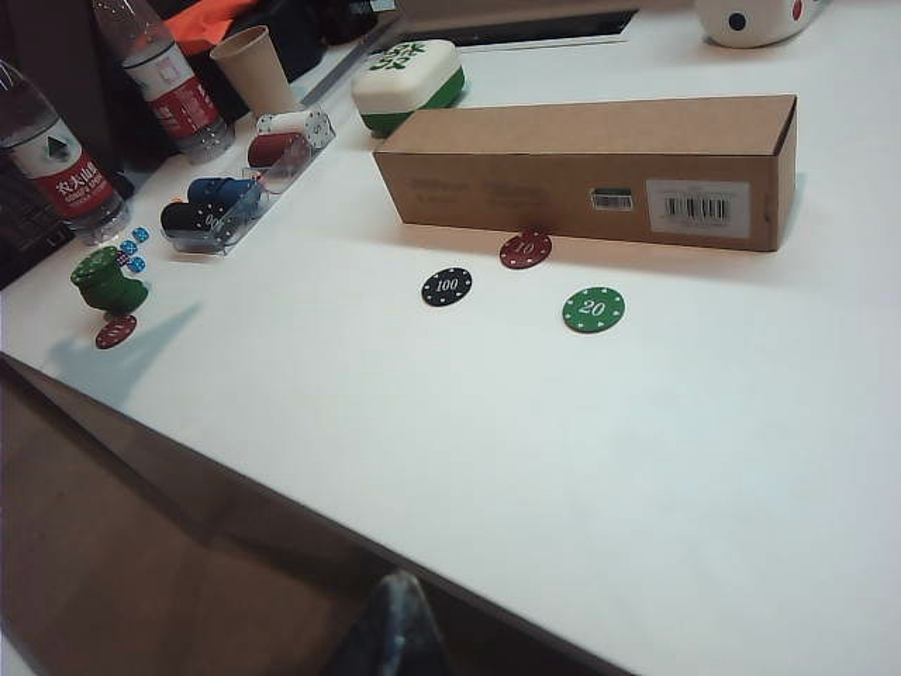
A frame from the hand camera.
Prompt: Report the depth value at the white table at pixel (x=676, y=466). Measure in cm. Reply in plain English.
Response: The distance between the camera and the white table at pixel (x=676, y=466) comes out to 31.1 cm.

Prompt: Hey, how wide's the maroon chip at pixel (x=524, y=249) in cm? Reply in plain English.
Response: The true width of the maroon chip at pixel (x=524, y=249) is 4.1 cm.

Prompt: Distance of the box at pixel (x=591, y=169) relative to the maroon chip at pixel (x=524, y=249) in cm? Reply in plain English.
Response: As the crow flies, the maroon chip at pixel (x=524, y=249) to the box at pixel (x=591, y=169) is 7.8 cm.

